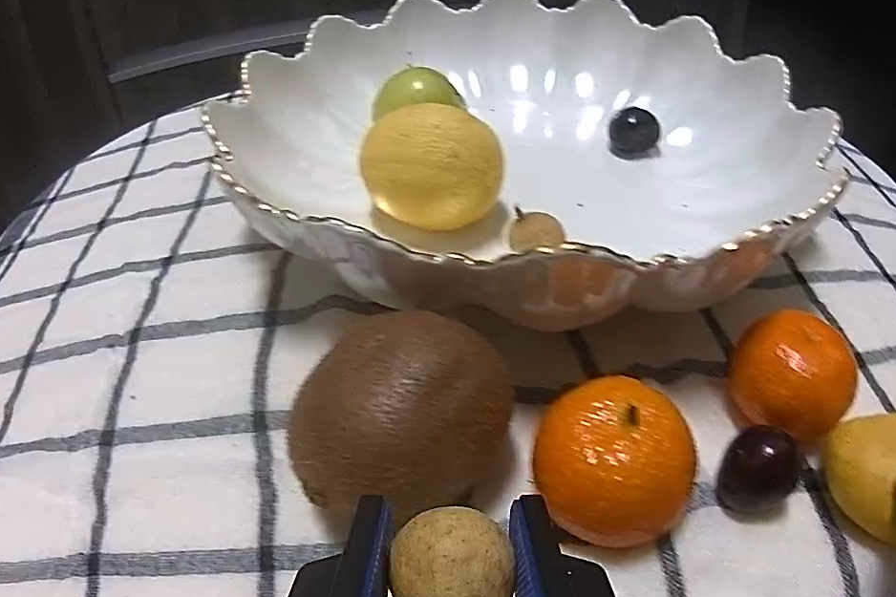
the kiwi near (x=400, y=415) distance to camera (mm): 142
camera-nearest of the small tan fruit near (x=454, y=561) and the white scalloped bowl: small tan fruit
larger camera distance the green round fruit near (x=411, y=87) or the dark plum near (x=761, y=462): green round fruit
